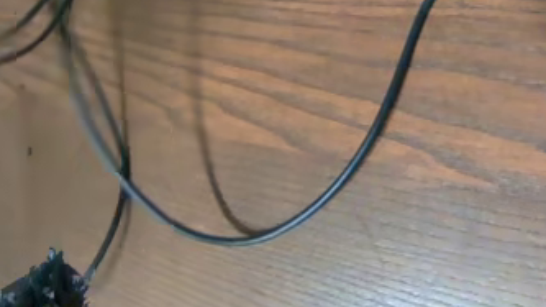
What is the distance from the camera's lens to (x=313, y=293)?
0.917 feet

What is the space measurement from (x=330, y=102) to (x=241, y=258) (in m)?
0.100

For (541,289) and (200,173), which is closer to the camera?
(541,289)

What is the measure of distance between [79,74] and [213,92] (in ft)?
0.435

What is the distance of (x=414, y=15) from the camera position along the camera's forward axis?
26.1 centimetres

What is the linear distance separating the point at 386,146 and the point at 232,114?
0.332 feet

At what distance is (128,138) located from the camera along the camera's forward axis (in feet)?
1.210

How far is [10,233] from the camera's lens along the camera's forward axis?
43.0 cm

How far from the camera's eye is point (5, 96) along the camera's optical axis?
455mm

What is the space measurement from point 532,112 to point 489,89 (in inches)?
0.86

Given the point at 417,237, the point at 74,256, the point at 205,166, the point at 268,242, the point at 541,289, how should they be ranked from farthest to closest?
the point at 74,256 → the point at 205,166 → the point at 268,242 → the point at 417,237 → the point at 541,289

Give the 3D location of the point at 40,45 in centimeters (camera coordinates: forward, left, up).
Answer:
(43.8, 18.5, 8.8)

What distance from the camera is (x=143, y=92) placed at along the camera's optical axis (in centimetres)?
36.6

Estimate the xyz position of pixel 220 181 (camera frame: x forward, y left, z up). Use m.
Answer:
(0.321, 0.030, -0.016)

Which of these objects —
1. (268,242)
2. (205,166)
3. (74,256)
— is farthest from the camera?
(74,256)

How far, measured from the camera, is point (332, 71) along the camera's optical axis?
285 millimetres

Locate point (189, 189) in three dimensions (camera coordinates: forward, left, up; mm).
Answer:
(334, 50, -21)

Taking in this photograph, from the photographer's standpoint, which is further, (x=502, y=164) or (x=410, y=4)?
(x=410, y=4)

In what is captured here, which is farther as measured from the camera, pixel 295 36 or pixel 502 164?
pixel 295 36

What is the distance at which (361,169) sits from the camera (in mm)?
270

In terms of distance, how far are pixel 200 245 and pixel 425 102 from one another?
0.157m

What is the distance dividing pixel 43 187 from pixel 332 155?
24.0 cm

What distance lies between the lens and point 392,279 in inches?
10.09
